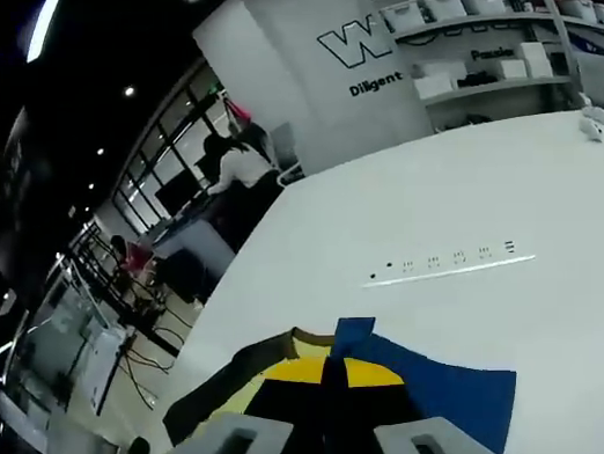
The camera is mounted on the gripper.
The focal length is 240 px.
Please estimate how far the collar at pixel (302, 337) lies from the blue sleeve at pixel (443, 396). Around 23.4 cm.
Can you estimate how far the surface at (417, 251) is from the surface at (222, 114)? Around 355.7 cm.
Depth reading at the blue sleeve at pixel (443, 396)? Around 16.6 cm.
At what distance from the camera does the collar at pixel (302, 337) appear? Around 35.5 cm.
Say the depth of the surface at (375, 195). Around 60.0 cm.
